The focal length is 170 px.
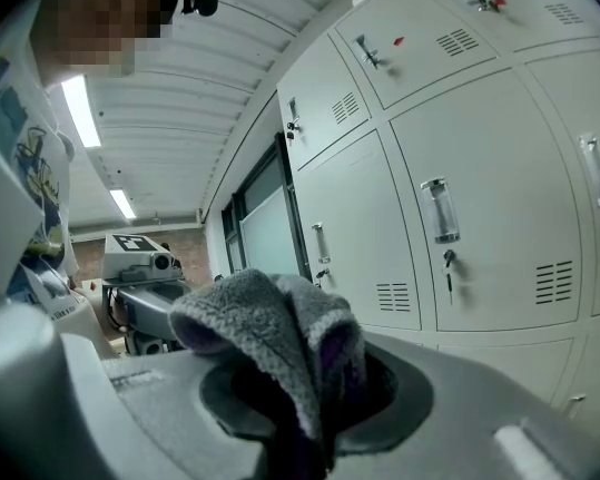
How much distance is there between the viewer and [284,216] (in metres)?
1.95

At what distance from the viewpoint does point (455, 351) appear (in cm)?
19.5

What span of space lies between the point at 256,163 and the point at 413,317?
2.64 meters

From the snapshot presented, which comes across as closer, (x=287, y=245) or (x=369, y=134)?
(x=369, y=134)

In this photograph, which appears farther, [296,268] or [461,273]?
[296,268]

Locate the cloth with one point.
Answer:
(267, 336)

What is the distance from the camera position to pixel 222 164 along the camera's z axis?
249.0cm

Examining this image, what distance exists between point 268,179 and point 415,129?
7.520 feet

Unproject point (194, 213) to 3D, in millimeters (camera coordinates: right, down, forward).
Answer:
(-2793, -700, 4115)

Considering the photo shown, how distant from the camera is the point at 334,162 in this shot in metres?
0.39

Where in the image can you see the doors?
[485,214]

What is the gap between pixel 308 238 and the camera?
1.600 feet

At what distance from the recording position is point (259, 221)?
96.84 inches

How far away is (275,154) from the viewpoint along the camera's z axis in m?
2.10

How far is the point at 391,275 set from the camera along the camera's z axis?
29.9cm

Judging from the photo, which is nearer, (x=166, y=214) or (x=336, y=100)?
(x=336, y=100)

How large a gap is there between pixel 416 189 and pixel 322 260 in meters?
0.29

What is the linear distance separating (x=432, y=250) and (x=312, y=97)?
0.52 metres

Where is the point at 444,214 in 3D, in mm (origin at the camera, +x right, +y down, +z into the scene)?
(230, -42, 213)
